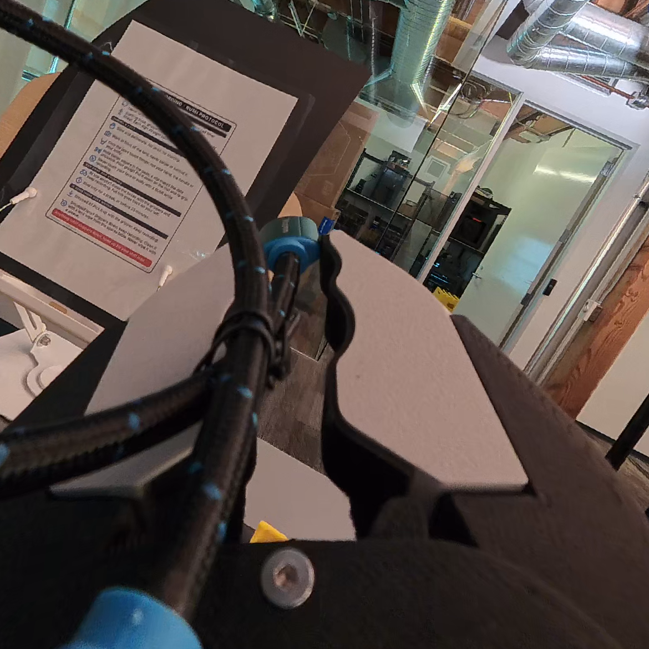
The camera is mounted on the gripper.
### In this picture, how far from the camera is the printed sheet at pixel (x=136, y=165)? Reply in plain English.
From the lens, the printed sheet at pixel (x=136, y=165) is about 43.0 cm away.

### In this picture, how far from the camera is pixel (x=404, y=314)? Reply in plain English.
From the lens, pixel (x=404, y=314) is about 9.8 cm away.

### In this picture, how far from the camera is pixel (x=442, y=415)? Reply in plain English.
From the lens, pixel (x=442, y=415) is about 7.8 cm away.

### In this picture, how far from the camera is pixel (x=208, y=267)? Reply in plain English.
From the lens, pixel (x=208, y=267) is about 10.8 cm away.

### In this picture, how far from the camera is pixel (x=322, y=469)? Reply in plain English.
From the lens, pixel (x=322, y=469) is about 197.8 cm away.

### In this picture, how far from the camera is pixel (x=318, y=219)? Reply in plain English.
From the lens, pixel (x=318, y=219) is about 311.2 cm away.

